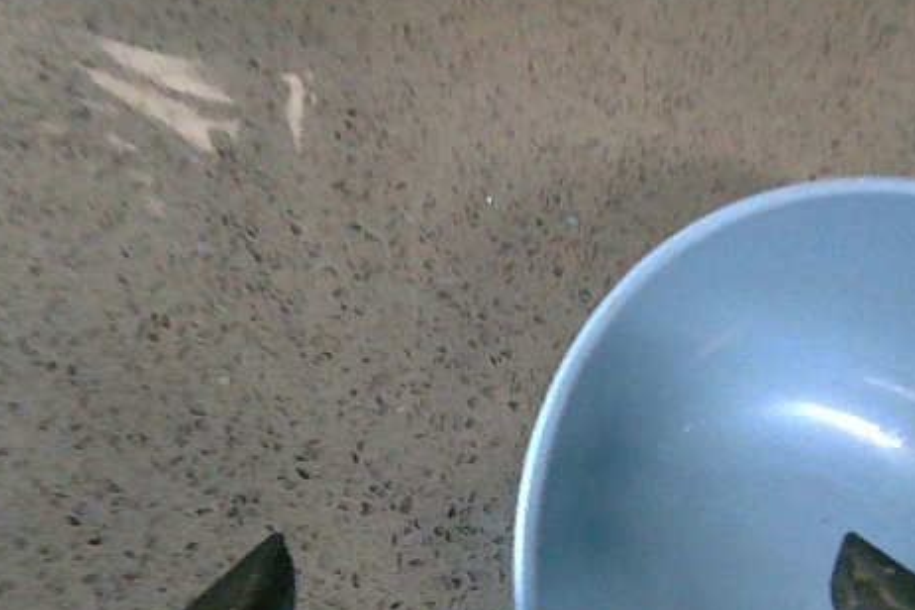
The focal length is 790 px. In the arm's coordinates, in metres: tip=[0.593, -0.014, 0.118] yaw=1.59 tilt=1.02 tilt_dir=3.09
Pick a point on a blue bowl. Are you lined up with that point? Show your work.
Blue bowl: pixel (876, 359)
Going straight down, the gripper lands at: (547, 568)
Error right in the image ≈ 0.074 m
Error up in the image ≈ 0.052 m
Image right, in the arm's axes = (cos(yaw), sin(yaw)) = (cos(1.59), sin(1.59)) = (-0.019, 1.000)
Image up, in the arm's axes = (-sin(yaw), cos(yaw)) = (-1.000, -0.019)
Move = error right × image right + error up × image up = 0.074 × (-0.019, 1.000) + 0.052 × (-1.000, -0.019) = (-0.053, 0.073) m
New position = tip + move = (0.593, -0.014) + (-0.053, 0.073) = (0.540, 0.059) m
Distance to move = √((-0.053)² + 0.073²) = 0.090 m
Lined up (within 0.02 m)? 0.090 ≥ 0.02, so no
